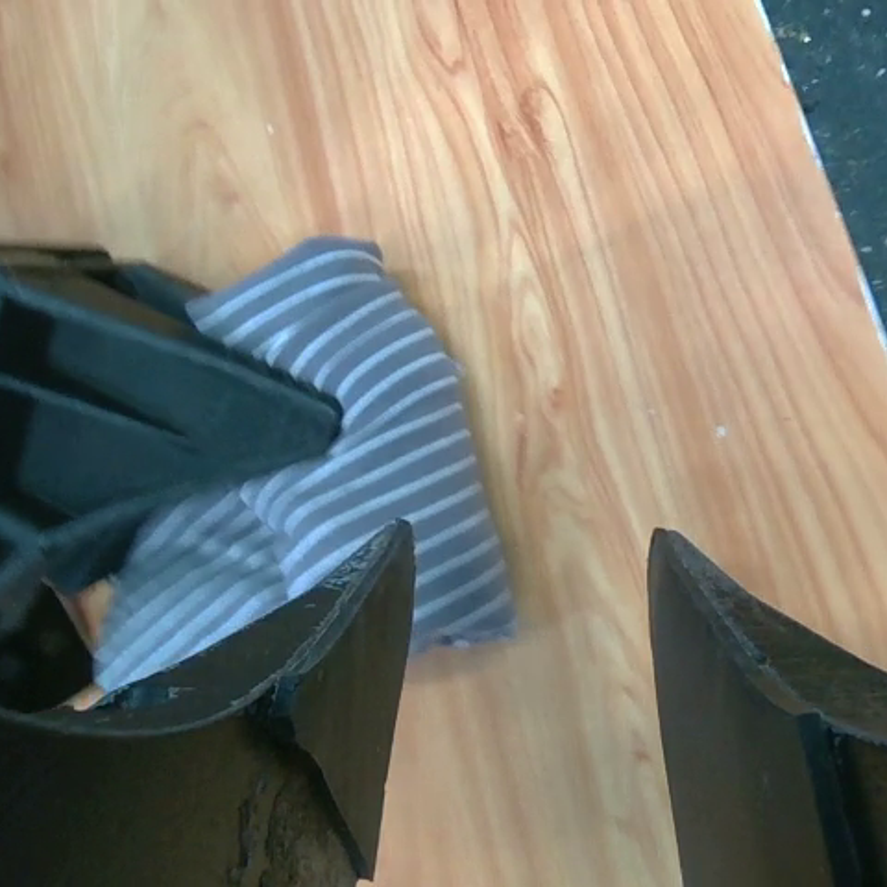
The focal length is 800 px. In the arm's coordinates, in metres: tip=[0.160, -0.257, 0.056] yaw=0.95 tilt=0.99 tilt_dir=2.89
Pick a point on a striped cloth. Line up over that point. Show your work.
Striped cloth: pixel (239, 549)
Where the gripper would land: (624, 526)
Offset right in the picture: about -0.106 m
Offset up in the picture: about -0.010 m
Picture right, in the arm's axes = (cos(yaw), sin(yaw)) = (cos(0.95), sin(0.95)) = (0.582, 0.813)
Picture up, in the arm's axes = (-sin(yaw), cos(yaw)) = (-0.813, 0.582)
Move = offset right * picture right + offset up * picture up = -0.106 * (0.582, 0.813) + (-0.010) * (-0.813, 0.582) = (-0.054, -0.092) m
New position = tip + move = (0.160, -0.257) + (-0.054, -0.092) = (0.106, -0.349) m
Distance to move = sqrt((-0.054)^2 + (-0.092)^2) = 0.107 m
Lined up already (within 0.02 m)? 0.107 >= 0.02, so no
